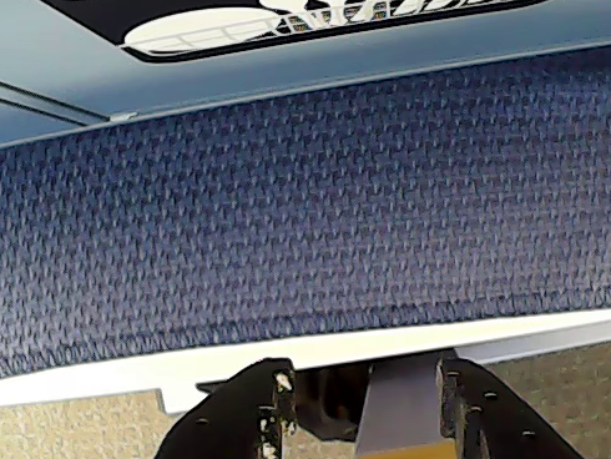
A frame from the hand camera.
- Guess how far pixel (590, 55) is from the lens.
- 0.309 meters.
- If you measured straight from pixel (590, 55) to pixel (256, 100) with a ruler, what would you get?
- 0.132 meters.
- How far apart, point to point, are pixel (314, 99) and pixel (555, 66)?
- 0.095 meters.
